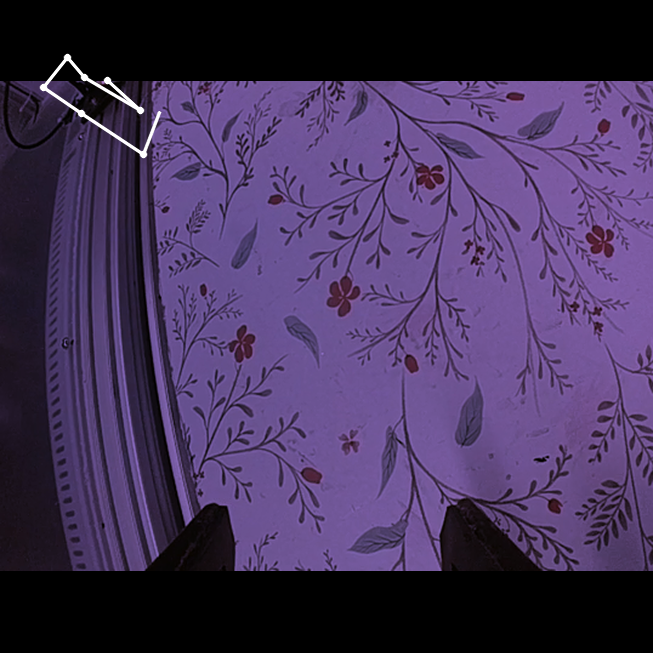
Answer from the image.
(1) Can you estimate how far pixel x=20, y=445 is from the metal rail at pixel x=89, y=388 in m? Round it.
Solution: 0.16m
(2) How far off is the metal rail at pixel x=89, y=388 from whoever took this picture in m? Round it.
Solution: 0.28m
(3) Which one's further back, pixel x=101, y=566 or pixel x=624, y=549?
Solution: pixel x=101, y=566
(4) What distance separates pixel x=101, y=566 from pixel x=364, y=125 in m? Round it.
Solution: 0.35m
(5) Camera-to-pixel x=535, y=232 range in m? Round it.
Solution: 0.16m
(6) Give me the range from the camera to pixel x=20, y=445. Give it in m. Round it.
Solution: 0.33m
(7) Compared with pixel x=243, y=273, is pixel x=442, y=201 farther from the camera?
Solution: no
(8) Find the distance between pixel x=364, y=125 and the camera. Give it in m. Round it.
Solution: 0.22m
